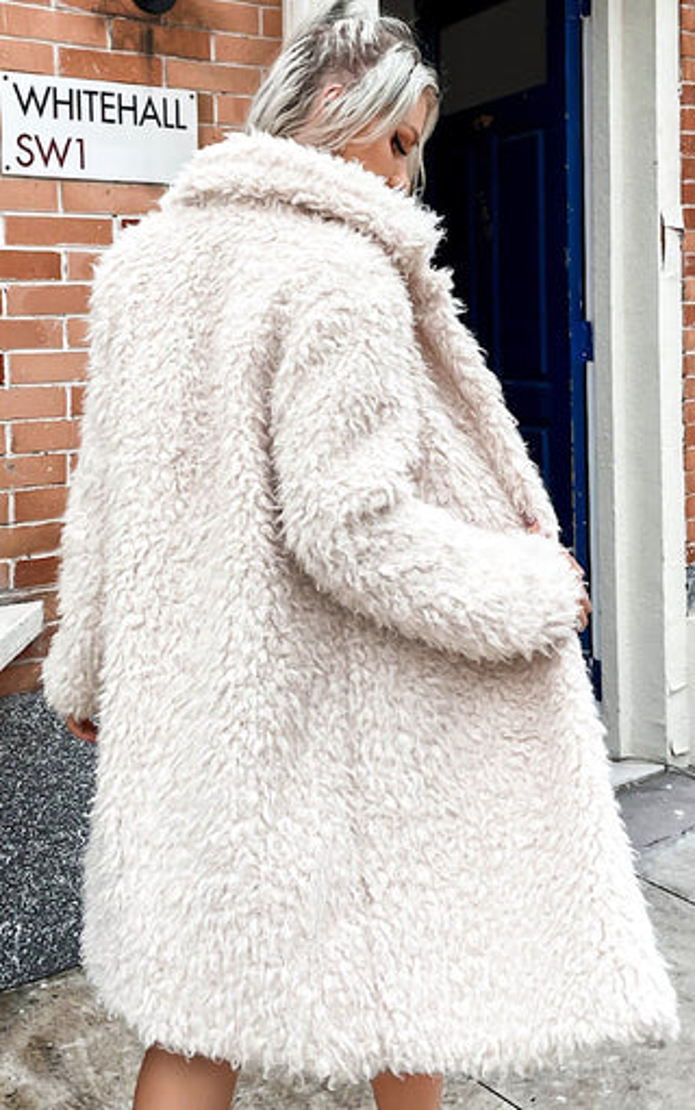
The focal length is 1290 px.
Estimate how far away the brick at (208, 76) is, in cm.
307.0
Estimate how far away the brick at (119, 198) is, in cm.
294.9
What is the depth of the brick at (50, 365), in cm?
290.2
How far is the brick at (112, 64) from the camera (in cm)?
291.4
